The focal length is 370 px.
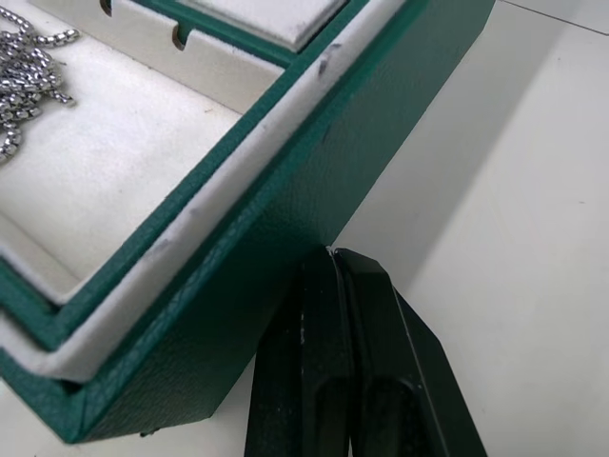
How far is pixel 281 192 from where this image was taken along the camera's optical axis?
0.211ft

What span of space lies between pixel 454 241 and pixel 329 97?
64 mm

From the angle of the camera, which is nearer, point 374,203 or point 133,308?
point 133,308

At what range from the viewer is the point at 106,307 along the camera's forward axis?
0.054 metres

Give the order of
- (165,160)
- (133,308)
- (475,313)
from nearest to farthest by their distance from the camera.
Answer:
(133,308) < (475,313) < (165,160)

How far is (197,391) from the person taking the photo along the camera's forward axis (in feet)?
0.251

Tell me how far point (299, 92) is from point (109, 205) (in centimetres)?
8.3

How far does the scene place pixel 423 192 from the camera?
11.7 cm

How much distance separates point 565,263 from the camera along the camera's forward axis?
0.348 ft

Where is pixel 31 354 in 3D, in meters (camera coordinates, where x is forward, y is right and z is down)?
(0.055, -0.040, 0.019)

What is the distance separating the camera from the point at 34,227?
4.58 inches

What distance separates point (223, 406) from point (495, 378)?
2.70 inches

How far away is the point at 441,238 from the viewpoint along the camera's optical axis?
11.0 cm

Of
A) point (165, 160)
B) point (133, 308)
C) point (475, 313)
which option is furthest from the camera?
point (165, 160)

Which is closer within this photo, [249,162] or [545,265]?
[249,162]

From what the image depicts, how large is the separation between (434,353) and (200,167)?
49mm

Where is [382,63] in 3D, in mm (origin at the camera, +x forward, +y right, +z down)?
(74, 16, -33)

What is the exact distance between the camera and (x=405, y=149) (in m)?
0.123

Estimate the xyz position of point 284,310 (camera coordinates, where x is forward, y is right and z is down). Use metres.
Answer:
(0.068, -0.004, 0.015)

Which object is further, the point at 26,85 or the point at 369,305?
the point at 26,85

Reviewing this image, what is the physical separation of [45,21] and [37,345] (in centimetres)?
15.8

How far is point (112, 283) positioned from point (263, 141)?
3.2cm

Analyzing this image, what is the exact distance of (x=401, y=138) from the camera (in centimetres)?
11.7
